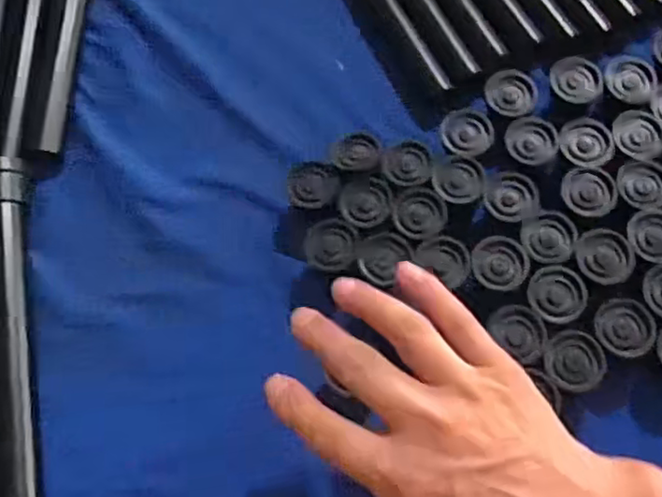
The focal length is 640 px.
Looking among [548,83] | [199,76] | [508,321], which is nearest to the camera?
[508,321]

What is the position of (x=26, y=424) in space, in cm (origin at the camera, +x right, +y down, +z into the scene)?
(-18.2, 10.6, 42.4)

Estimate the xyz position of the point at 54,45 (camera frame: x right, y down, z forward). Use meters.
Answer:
(-0.210, -0.158, 0.519)

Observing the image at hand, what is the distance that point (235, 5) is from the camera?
1.744ft

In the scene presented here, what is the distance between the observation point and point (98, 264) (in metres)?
0.461

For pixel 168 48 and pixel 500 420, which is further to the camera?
pixel 168 48

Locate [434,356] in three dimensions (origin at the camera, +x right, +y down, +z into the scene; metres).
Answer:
(0.048, 0.049, 0.292)

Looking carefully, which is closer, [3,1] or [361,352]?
[361,352]

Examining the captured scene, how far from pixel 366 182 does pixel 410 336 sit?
5.95 inches

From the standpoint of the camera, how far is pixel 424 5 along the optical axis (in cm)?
48.5

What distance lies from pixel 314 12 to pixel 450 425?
36.3 centimetres

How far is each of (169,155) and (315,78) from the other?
123 mm

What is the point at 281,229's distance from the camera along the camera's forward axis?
1.481ft

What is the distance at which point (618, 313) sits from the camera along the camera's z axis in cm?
36.9

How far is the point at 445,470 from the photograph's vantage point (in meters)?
0.272

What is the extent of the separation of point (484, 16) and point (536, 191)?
0.512 ft

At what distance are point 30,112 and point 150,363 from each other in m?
0.212

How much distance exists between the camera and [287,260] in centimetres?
44.6

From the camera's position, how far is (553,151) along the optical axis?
1.335ft

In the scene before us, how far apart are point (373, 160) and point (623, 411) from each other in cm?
22.2

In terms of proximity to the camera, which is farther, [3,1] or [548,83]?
[3,1]

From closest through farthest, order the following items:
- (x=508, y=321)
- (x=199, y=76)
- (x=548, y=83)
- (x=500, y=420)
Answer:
(x=500, y=420)
(x=508, y=321)
(x=548, y=83)
(x=199, y=76)

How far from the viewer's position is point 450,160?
0.417 metres
